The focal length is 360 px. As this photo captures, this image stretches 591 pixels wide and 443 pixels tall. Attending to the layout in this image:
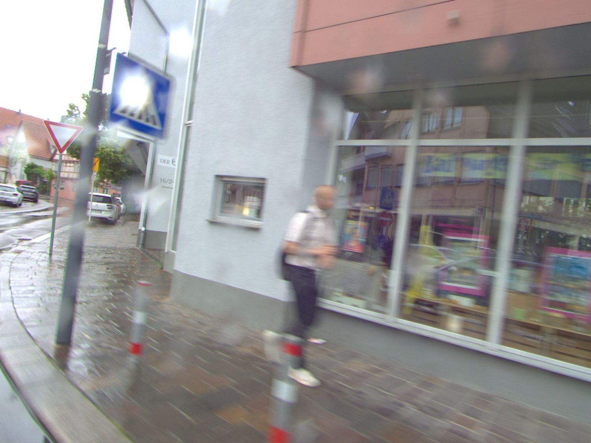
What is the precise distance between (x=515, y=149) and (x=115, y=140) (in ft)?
30.7

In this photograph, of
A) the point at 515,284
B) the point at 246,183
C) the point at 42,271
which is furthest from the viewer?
the point at 42,271

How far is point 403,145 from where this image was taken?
4.51 meters

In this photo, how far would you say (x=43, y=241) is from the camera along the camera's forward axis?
11904mm

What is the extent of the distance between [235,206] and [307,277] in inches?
105

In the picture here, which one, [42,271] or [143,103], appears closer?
[143,103]

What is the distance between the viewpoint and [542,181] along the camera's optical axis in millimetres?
3640

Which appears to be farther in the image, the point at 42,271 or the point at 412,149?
the point at 42,271

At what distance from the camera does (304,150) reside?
191 inches

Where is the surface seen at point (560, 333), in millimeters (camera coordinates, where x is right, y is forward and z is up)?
(2815, 3673, -1148)

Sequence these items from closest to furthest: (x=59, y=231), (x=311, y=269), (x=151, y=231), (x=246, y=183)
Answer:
(x=311, y=269), (x=246, y=183), (x=151, y=231), (x=59, y=231)

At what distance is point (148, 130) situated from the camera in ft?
14.5

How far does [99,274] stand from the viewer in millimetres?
7680

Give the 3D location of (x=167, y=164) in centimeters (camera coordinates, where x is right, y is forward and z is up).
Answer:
(-430, 1265, 186)

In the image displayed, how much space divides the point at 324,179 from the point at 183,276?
2745 mm

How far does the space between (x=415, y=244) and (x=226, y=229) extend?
3.65m

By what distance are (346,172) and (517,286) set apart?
268cm

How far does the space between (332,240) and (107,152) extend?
8.33 m

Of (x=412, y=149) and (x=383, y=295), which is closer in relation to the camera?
(x=412, y=149)

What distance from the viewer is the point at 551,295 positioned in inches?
146

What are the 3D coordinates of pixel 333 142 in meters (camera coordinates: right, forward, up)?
(0.54, 5.10, 1.06)

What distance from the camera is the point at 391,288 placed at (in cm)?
492

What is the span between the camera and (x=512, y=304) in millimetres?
3978
